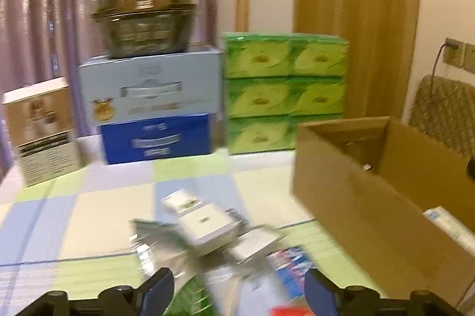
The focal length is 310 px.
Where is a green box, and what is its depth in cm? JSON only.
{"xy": [266, 133], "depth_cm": 63.0}
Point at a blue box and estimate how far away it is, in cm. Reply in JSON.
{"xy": [169, 137], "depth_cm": 59.8}
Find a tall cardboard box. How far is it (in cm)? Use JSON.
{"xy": [368, 177], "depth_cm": 32.7}
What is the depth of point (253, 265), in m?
0.353
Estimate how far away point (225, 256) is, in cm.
38.0
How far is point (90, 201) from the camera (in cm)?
48.7
